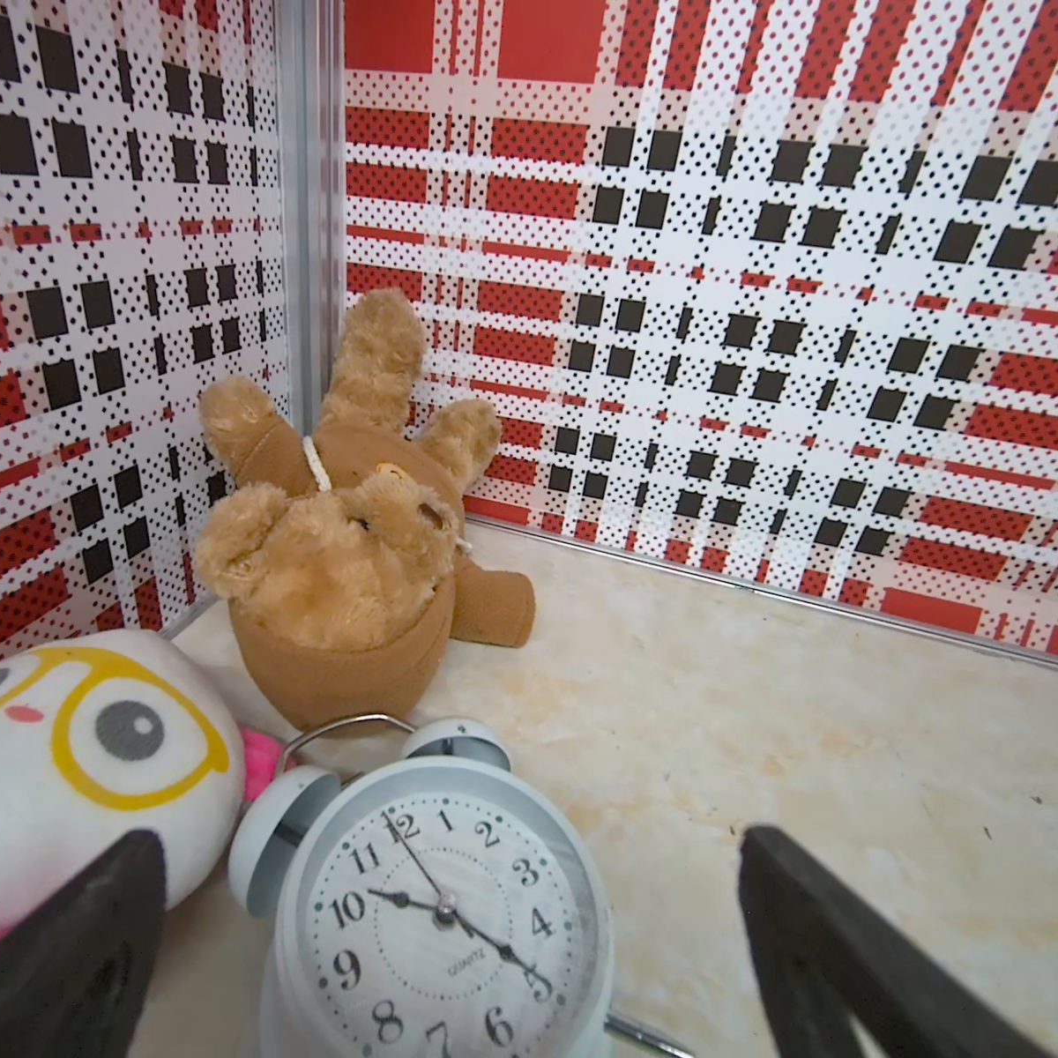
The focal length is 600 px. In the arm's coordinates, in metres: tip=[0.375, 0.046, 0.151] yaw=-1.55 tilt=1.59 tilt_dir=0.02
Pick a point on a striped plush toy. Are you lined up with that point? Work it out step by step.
Striped plush toy: pixel (32, 759)
Going straight down, the gripper lands: below the image
Error right in the image ≈ -0.124 m
Error up in the image ≈ 0.072 m
Image right, in the arm's axes = (cos(yaw), sin(yaw)) = (cos(-1.55), sin(-1.55)) = (0.021, -1.000)
Image up, in the arm's axes = (-sin(yaw), cos(yaw)) = (1.000, 0.021)
Move = error right * image right + error up * image up = -0.124 * (0.021, -1.000) + 0.072 * (1.000, 0.021) = (0.069, 0.126) m
Goal = tip + move = (0.375, 0.046) + (0.069, 0.126) = (0.444, 0.172) m
Distance to move = sqrt(0.069^2 + 0.126^2) = 0.144 m
Lined up (within 0.02 m)? 0.144 >= 0.02, so no
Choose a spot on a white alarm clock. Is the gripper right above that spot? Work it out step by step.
White alarm clock: pixel (443, 916)
Going straight down, the gripper lands: below the image
Error right in the image ≈ 0.007 m
Error up in the image ≈ 0.052 m
Image right, in the arm's axes = (cos(yaw), sin(yaw)) = (cos(-1.55), sin(-1.55)) = (0.021, -1.000)
Image up, in the arm's axes = (-sin(yaw), cos(yaw)) = (1.000, 0.021)
Move = error right * image right + error up * image up = 0.007 * (0.021, -1.000) + 0.052 * (1.000, 0.021) = (0.052, -0.006) m
Goal = tip + move = (0.375, 0.046) + (0.052, -0.006) = (0.427, 0.040) m
Distance to move = sqrt(0.052^2 + (-0.006)^2) = 0.052 m
Lined up (within 0.02 m)? 0.052 >= 0.02, so no
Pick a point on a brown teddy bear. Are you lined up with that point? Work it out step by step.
Brown teddy bear: pixel (333, 551)
Going straight down, the gripper lands: below the image
Error right in the image ≈ -0.046 m
Error up in the image ≈ 0.166 m
Image right, in the arm's axes = (cos(yaw), sin(yaw)) = (cos(-1.55), sin(-1.55)) = (0.021, -1.000)
Image up, in the arm's axes = (-sin(yaw), cos(yaw)) = (1.000, 0.021)
Move = error right * image right + error up * image up = -0.046 * (0.021, -1.000) + 0.166 * (1.000, 0.021) = (0.165, 0.049) m
Goal = tip + move = (0.375, 0.046) + (0.165, 0.049) = (0.540, 0.095) m
Distance to move = sqrt(0.165^2 + 0.049^2) = 0.172 m
Lined up (within 0.02 m)? 0.172 >= 0.02, so no
